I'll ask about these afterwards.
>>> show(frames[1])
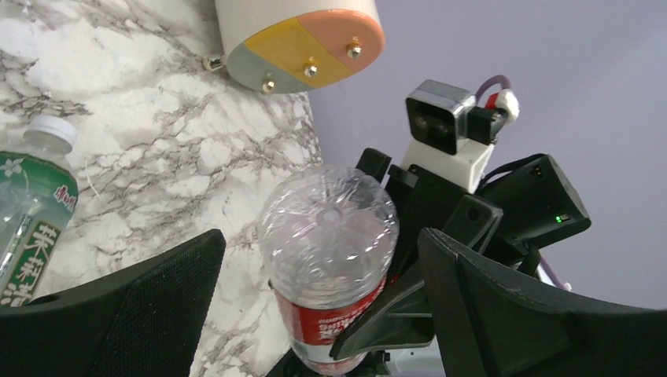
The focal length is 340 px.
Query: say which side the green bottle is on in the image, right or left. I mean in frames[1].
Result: Left
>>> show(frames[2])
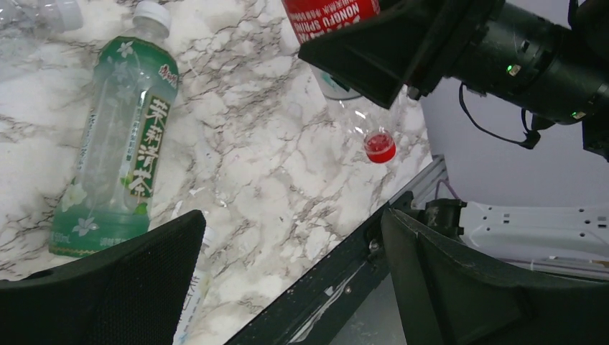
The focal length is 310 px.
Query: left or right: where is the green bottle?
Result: Left
